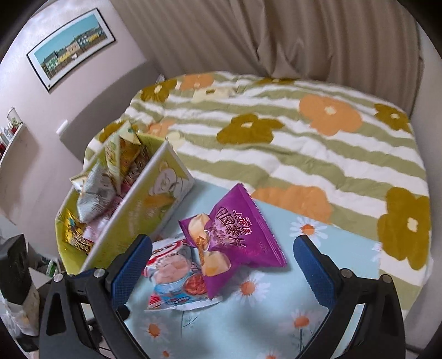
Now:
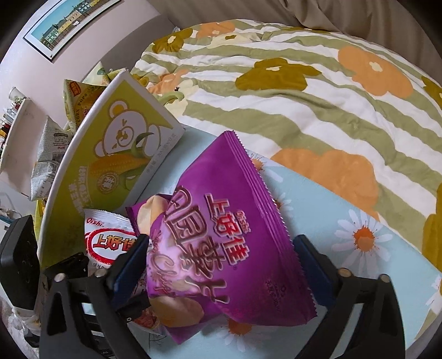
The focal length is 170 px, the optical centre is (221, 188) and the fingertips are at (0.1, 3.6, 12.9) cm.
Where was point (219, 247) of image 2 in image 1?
[240, 228]
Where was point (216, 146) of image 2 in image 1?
[234, 190]
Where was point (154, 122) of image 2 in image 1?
[180, 176]
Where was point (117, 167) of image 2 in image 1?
[158, 203]
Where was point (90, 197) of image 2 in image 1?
[139, 222]
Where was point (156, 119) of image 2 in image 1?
[181, 174]
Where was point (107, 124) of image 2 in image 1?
[157, 176]
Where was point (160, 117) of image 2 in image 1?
[183, 172]
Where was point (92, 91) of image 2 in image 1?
[132, 147]
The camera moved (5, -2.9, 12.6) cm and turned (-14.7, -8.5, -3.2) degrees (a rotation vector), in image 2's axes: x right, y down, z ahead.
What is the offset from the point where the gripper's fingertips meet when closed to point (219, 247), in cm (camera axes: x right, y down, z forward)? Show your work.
Match in image 1: (240, 228)
Lens distortion: small
With the camera's turn undone = (240, 228) rotated by (14.7, 8.5, 3.2) degrees = (264, 186)
Shift in y = 186 - 247 = -61 px
Pixels from centre = 186 - 188 = -2 px
Depth = (focal length * move down - pixels from centre * move ahead) / shift = (170 * (-2.9) - (-2) * 12.6) / (-61) = (-493 - (-25.2)) / (-61) = -467.8 / (-61) = 7.7 cm
Right of the camera = (x - centre x) * depth / focal length = (219 - 221) * 7.7 / 170 = -0.1 cm
Down from the camera = (y - centre y) * depth / focal length = (247 - 188) * 7.7 / 170 = 2.7 cm
From the fingertips = (right, down, depth) - fingertips = (-0.1, 2.7, 7.7) - (0.1, 3.6, 12.9) = (-0.2, -0.9, -5.2) cm
Between the fingers? no
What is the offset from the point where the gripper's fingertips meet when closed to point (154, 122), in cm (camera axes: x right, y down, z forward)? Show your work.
Match in image 1: (180, 176)
Lens distortion: too large to triangulate
Estimated depth: about 17.3 cm
Right of the camera: about -7.6 cm
Down from the camera: about -7.6 cm
From the fingertips = (right, down, depth) - fingertips = (-7.6, -7.6, 17.3) - (0.1, 3.6, 12.9) = (-7.7, -11.2, 4.4) cm
Between the fingers? no
